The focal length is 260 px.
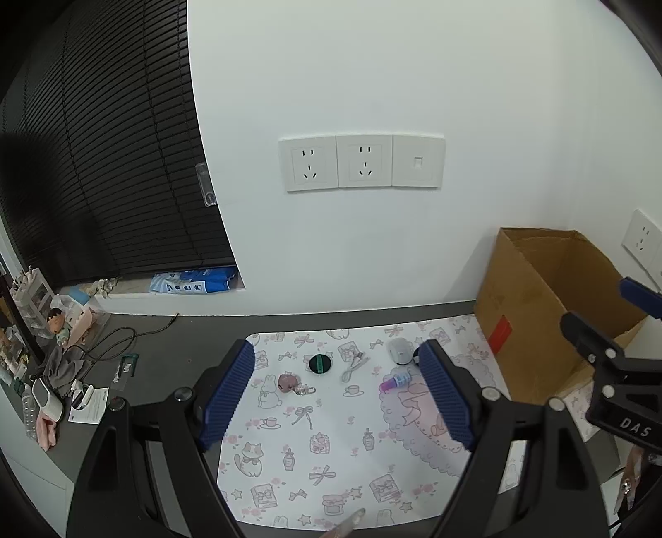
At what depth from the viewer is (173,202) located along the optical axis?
426 mm

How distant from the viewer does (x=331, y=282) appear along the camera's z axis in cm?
51.6

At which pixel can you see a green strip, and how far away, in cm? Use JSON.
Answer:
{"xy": [319, 364], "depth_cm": 45.3}

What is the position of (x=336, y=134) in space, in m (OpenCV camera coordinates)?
(-0.001, -0.203, 0.332)

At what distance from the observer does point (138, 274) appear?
21.46 inches

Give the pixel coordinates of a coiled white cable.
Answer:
(354,366)

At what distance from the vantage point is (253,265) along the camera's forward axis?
1.580 feet

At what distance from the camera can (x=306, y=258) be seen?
18.74 inches

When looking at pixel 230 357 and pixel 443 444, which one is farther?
pixel 443 444

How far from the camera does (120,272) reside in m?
0.534

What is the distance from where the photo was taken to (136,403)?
1.231 ft

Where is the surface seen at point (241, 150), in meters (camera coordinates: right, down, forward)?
(-0.148, -0.191, 0.339)

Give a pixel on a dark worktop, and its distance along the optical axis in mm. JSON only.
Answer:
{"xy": [186, 352], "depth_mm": 492}

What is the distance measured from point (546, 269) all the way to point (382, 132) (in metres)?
0.512

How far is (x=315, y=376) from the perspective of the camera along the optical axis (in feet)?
1.470

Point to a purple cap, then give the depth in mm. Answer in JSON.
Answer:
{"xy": [392, 382], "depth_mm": 411}

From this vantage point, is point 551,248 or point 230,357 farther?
point 551,248

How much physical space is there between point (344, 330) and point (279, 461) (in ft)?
0.984

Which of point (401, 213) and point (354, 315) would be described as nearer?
point (401, 213)

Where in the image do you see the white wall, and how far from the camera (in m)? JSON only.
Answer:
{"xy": [372, 83], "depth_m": 0.282}

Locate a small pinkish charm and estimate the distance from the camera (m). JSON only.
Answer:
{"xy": [289, 382], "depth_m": 0.420}

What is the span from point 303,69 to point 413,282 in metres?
0.448
